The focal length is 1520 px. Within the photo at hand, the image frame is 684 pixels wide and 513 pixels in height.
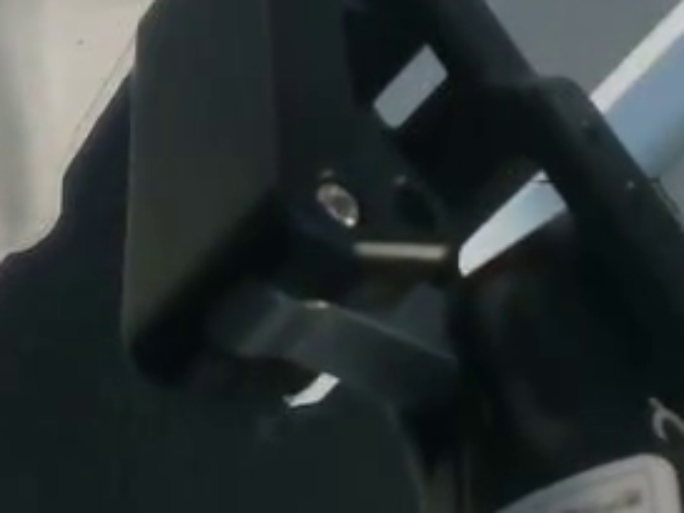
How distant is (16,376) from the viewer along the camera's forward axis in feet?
3.99

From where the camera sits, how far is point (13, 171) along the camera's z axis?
2.988 feet

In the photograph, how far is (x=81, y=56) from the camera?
858mm

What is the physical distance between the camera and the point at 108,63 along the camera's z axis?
35.98 inches

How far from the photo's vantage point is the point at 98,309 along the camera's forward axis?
123.3cm

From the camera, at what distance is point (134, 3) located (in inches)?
33.57

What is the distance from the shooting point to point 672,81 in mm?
490
